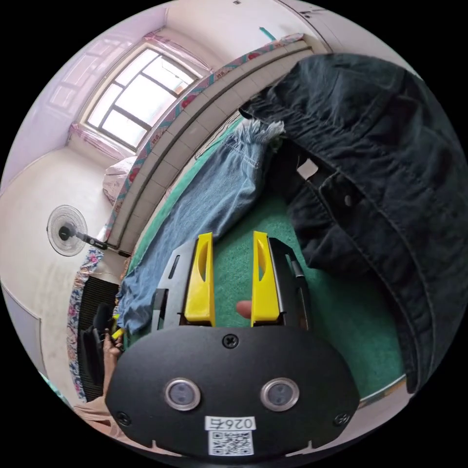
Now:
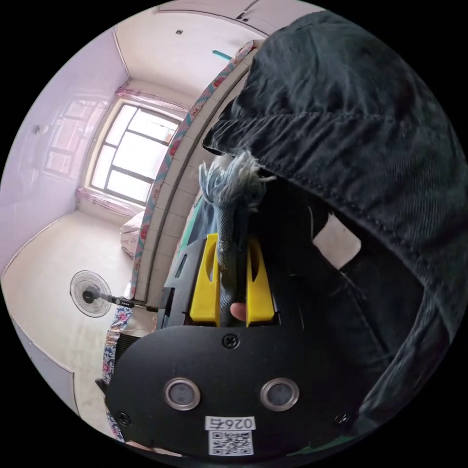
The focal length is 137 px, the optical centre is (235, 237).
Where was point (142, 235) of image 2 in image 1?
[130, 177]
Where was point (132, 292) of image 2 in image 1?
[107, 235]
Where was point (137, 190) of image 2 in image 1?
[130, 134]
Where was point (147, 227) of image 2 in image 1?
[138, 170]
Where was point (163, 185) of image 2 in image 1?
[165, 132]
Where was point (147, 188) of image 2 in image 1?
[142, 134]
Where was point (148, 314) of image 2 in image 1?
[119, 258]
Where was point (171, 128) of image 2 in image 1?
[185, 81]
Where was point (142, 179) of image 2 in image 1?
[139, 124]
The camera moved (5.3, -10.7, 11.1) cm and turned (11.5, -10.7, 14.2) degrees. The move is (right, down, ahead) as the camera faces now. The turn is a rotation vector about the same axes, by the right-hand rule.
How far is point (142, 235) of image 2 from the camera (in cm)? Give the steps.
In image 1: (130, 177)
Lens distortion: too large to triangulate
Estimated depth: about 137.5 cm
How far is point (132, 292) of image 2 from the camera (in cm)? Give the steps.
In image 1: (107, 235)
Lens distortion: too large to triangulate
Estimated depth: about 159.7 cm
